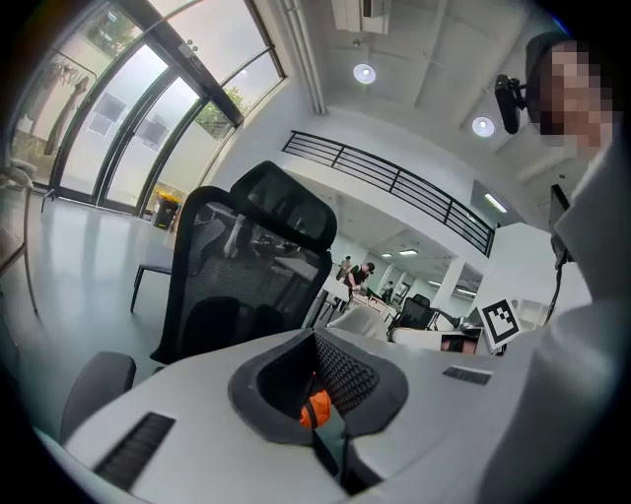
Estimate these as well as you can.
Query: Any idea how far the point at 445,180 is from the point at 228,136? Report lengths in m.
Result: Just about 5.253m.
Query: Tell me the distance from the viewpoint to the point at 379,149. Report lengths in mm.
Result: Estimated at 3226mm.
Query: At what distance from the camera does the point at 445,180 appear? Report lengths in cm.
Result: It's 288.0cm away.
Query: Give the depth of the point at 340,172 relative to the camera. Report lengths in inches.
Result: Depth: 126.1in.
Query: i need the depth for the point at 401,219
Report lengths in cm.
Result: 295.7cm or so.
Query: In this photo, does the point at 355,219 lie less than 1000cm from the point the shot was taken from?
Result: Yes
